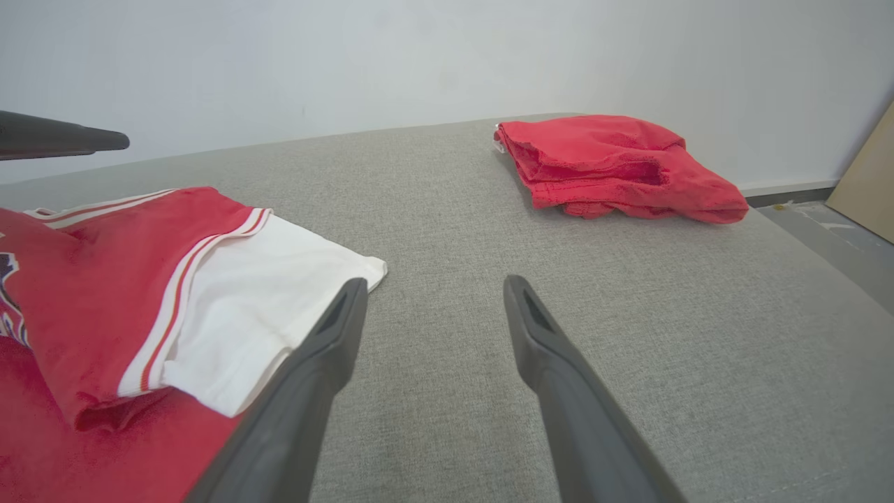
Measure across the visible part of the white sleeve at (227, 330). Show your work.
True size ≈ 12.2 cm
Edges: (169, 385), (325, 239)
Size in the image = sqrt((325 - 169)^2 + (385 - 239)^2) = 214 px
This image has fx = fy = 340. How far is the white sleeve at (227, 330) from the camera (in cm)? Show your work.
Depth = focal length * true size / size in the image = 340 * 12.2 / 214 = 19.4 cm
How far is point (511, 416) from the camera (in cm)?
16.5
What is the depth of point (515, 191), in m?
0.295
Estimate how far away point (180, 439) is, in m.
0.151
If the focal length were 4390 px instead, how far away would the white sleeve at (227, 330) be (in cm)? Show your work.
Depth = focal length * true size / size in the image = 4390 * 12.2 / 214 = 250.3 cm
